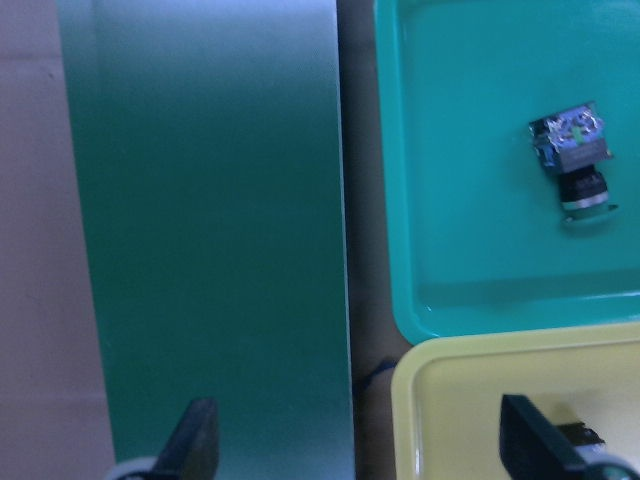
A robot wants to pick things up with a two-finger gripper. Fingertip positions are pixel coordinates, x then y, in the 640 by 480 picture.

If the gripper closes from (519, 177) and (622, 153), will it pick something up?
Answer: Yes

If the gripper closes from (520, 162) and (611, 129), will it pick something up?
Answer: Yes

